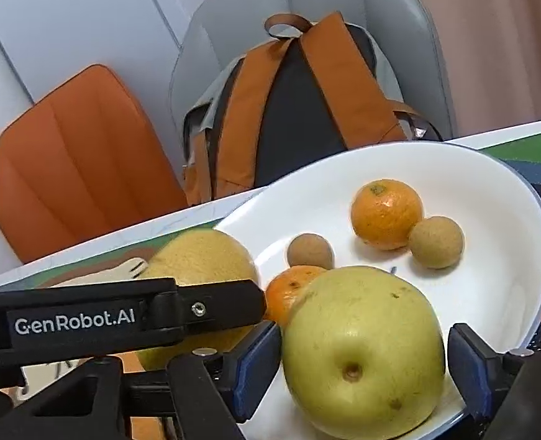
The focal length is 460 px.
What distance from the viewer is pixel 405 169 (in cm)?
25.6

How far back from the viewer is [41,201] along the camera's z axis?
3.406ft

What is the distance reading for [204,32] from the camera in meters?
0.754

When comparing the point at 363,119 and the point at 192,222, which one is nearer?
the point at 192,222

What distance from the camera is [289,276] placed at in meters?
0.214

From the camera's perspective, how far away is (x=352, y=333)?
0.124m

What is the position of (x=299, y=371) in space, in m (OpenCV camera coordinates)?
(0.007, 0.043, 0.128)

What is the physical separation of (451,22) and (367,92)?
0.846 metres

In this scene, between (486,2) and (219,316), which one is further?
(486,2)

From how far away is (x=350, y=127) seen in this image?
1.792 feet

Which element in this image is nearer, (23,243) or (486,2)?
(23,243)

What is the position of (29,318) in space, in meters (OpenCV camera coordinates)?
(-0.058, 0.023, 0.098)

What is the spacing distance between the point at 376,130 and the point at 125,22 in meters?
0.702

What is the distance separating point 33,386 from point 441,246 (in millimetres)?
333

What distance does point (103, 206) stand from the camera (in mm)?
1074

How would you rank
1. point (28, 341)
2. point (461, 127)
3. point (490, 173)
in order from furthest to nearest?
point (461, 127) > point (490, 173) > point (28, 341)

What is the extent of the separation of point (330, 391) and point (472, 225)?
5.04 inches

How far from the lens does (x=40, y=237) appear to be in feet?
3.370

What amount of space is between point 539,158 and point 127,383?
0.873ft

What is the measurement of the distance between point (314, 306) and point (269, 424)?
0.240ft

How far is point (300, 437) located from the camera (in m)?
0.160

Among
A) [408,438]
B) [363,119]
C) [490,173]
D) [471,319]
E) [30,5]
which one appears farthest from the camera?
[30,5]

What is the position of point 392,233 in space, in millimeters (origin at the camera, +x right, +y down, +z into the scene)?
(63, 7, 233)
